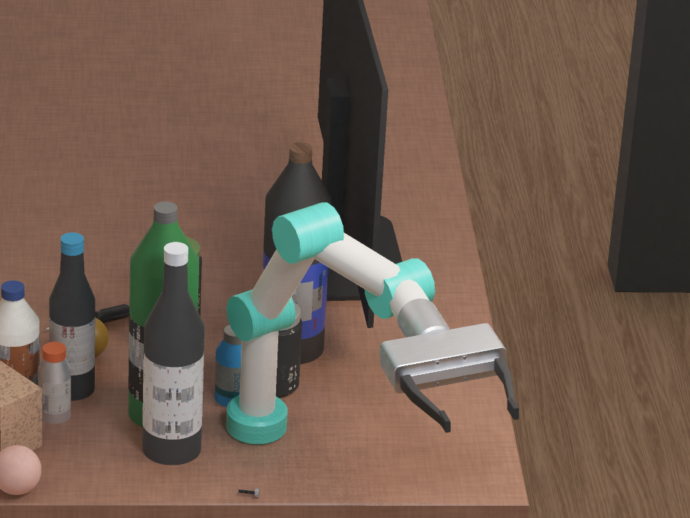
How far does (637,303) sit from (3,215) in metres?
1.522

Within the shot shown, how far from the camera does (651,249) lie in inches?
211.69

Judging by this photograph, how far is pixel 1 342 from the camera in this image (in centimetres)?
379.8

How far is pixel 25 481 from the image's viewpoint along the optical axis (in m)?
3.669

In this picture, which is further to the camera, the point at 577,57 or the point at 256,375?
the point at 577,57

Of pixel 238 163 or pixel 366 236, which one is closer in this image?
pixel 366 236

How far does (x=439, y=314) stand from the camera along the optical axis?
3.581 meters

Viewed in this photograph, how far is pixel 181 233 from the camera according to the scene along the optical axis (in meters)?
3.728

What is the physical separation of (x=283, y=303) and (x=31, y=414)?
35.5cm

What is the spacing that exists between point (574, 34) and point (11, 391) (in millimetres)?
2810

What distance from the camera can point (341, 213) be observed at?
4.149m

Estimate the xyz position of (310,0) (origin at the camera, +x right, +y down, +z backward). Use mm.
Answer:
(-58, -432, -4929)

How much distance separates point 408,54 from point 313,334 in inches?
36.51

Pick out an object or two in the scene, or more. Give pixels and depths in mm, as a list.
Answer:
- bottle (54, 383): 3806 mm

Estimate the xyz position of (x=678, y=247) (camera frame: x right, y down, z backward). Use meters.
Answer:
(0.609, -0.022, -5.378)

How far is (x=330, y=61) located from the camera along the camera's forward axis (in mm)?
4258

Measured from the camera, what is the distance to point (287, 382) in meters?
3.901

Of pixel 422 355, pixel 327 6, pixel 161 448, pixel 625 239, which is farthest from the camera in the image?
pixel 625 239
